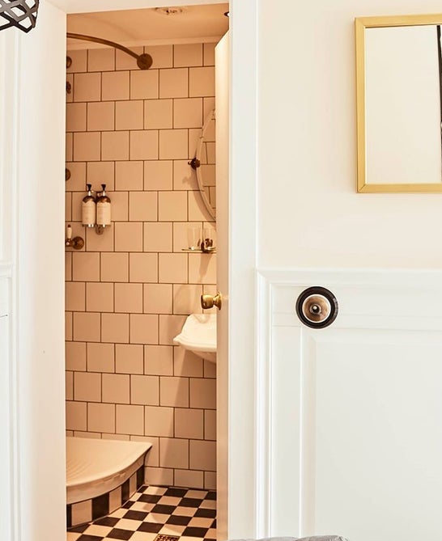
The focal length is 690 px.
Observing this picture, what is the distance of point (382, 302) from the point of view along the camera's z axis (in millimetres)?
1864

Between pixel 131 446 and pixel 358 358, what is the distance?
2.16 metres

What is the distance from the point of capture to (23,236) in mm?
2054

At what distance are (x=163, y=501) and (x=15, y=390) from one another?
1.76 m

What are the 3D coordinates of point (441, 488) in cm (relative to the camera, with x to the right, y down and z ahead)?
(58, 58, 184)

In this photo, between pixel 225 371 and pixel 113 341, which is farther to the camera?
pixel 113 341

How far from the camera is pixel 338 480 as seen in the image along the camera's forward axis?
190 cm

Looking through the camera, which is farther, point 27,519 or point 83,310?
point 83,310

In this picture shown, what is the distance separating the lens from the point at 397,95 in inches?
72.5

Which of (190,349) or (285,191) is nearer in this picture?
(285,191)

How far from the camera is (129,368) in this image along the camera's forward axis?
3771 millimetres

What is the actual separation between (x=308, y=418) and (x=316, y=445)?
0.25ft

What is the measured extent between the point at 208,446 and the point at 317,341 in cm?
195

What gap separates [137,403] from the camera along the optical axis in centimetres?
377

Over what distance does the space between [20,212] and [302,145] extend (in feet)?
2.77

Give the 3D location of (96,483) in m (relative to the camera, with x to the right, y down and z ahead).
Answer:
(-0.60, 1.03, 3.32)

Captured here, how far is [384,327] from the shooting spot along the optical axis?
1.87 metres

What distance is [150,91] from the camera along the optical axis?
3.68 metres

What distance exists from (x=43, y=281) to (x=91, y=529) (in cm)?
157

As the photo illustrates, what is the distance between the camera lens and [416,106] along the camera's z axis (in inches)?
71.9

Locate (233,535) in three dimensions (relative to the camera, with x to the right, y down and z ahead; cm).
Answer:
(3, 74, 194)
